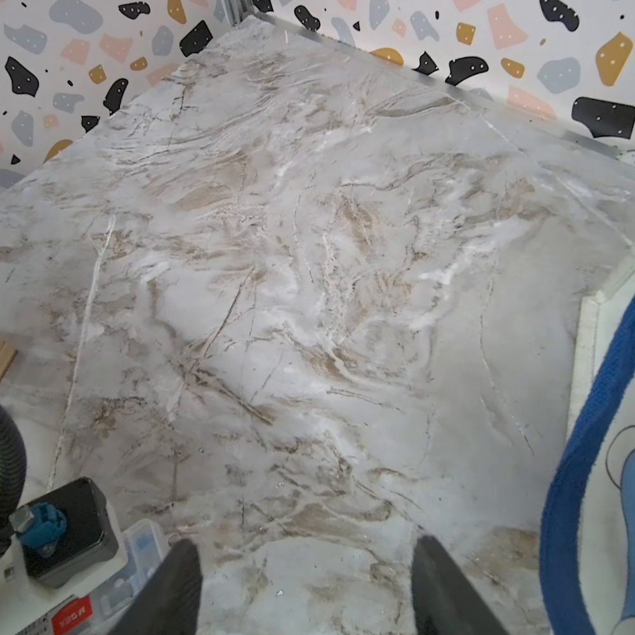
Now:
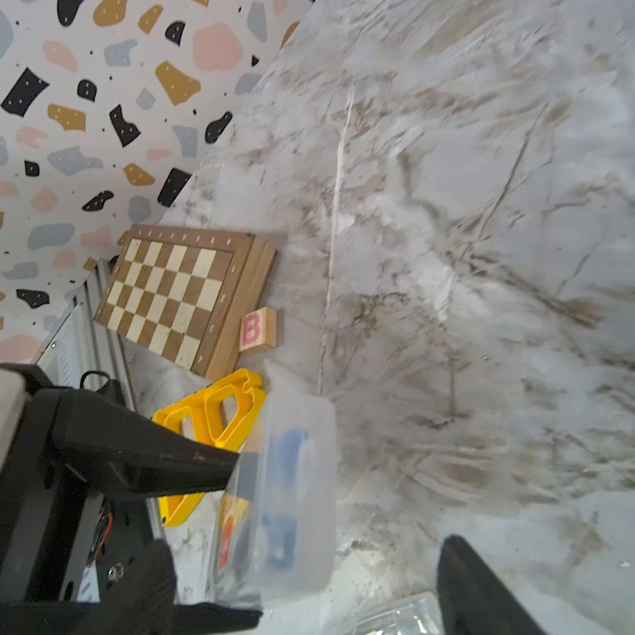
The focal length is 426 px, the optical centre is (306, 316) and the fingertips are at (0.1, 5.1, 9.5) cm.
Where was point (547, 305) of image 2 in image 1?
[245, 409]
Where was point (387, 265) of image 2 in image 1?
[130, 373]
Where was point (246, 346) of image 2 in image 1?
out of view
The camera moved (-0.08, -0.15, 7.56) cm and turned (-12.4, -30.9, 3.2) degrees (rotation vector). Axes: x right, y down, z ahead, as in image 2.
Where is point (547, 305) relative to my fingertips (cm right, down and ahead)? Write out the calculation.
Same point in image 1: (245, 409)
Lens distortion: small
With the camera's turn undone = (245, 409) rotated by (12.4, 30.9, -3.2) degrees = (487, 313)
Shift in x = 487 − 547 = -60 px
Pixels from centre = 487 − 306 = 181 px
Depth = (focal length × move right − pixels from centre × move ahead) / shift = (426 × (-0.08) − 181 × 7.56) / (-60) = (-34.08 − 1368.36) / (-60) = -1402.44 / (-60) = 23.4 cm
Right of the camera = (x − centre x) × depth / focal length = (547 − 306) × 23.4 / 426 = 13.2 cm
Down from the camera = (y − centre y) × depth / focal length = (305 − 316) × 23.4 / 426 = -0.6 cm
From the fingertips = (right, down, depth) − fingertips = (13.2, -0.6, 23.4) − (0.1, 5.1, 9.5) = (13.1, -5.7, 13.9) cm
Between the fingers? no
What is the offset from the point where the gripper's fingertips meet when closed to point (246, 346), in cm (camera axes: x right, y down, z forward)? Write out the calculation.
Same point in image 1: out of view, so can't triangulate
Depth ≈ 35.0 cm
Right of the camera ≈ -4.9 cm
Down from the camera ≈ 2.2 cm
From the fingertips = (right, down, depth) − fingertips = (-4.9, 2.2, 35.0) − (0.1, 5.1, 9.5) = (-5.0, -2.9, 25.5) cm
Between the fingers? no
